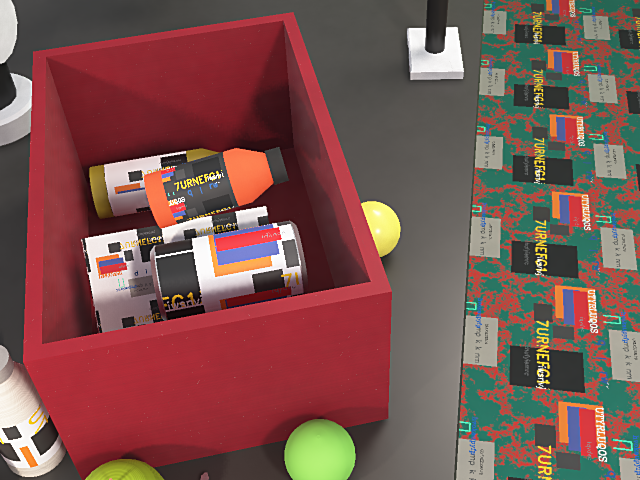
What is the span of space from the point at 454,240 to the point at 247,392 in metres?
0.310

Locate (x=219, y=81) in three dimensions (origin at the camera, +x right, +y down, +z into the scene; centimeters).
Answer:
(-10.5, -16.6, 90.2)

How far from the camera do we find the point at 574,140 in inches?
88.00

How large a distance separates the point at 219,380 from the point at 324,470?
10.6 cm

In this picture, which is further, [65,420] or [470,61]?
[470,61]

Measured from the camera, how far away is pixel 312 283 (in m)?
0.846

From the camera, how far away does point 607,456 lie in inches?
63.62

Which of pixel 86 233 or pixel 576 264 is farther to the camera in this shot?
pixel 576 264

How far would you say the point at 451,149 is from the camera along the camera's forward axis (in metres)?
0.978

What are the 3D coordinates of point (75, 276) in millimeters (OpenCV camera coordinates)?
(-221, 33, 780)

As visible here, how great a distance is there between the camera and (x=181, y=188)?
0.714 meters

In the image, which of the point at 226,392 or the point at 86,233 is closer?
the point at 226,392

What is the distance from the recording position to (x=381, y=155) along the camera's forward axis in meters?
0.976

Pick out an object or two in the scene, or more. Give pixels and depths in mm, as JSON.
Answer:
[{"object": "bottle", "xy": [212, 184], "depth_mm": 714}, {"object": "ball", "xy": [319, 451], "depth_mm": 662}]

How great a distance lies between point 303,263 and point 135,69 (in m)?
0.310

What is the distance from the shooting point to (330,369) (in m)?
0.671

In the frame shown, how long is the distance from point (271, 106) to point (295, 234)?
277mm

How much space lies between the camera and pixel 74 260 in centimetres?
79.0
